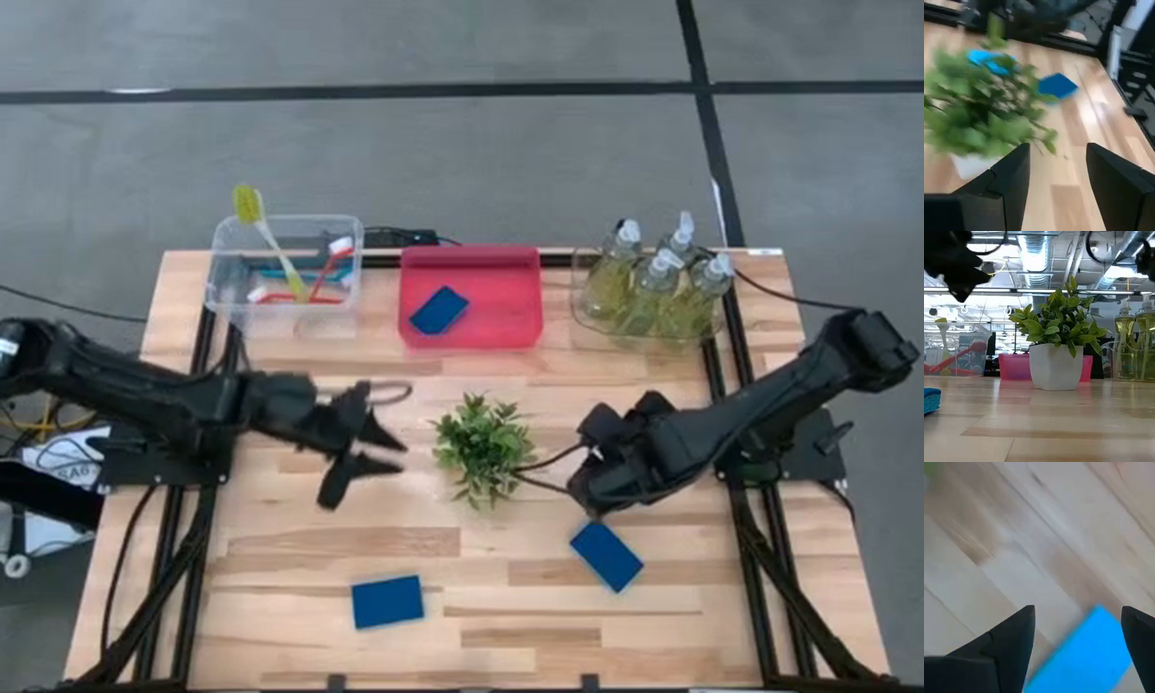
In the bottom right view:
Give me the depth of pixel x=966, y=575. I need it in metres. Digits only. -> 0.200
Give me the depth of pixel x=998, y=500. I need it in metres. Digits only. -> 0.208
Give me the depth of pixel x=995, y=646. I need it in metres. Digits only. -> 0.066
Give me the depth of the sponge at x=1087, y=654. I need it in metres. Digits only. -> 0.199
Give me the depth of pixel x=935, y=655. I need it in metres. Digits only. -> 0.193
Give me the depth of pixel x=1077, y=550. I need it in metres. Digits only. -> 0.210
